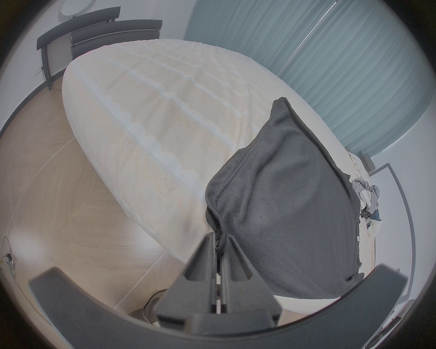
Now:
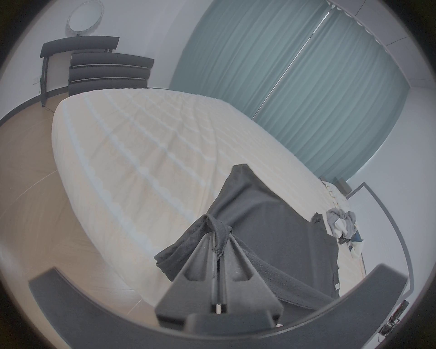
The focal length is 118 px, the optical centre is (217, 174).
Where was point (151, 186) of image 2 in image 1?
[180, 108]
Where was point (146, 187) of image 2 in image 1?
[173, 108]
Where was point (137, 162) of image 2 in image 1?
[162, 88]
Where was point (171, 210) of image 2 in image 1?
[205, 132]
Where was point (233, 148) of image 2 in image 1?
[263, 92]
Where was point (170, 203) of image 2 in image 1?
[204, 125]
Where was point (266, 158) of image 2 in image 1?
[296, 110]
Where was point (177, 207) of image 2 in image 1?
[212, 130]
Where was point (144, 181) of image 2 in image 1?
[170, 103]
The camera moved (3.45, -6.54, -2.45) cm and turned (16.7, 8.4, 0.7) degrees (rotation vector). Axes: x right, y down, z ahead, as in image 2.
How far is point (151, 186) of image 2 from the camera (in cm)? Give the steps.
Match in image 1: (180, 108)
Lens distortion: too large to triangulate
Depth by eye ≈ 18.0 cm
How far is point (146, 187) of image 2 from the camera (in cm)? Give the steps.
Match in image 1: (173, 108)
Lens distortion: too large to triangulate
Depth by eye ≈ 17.4 cm
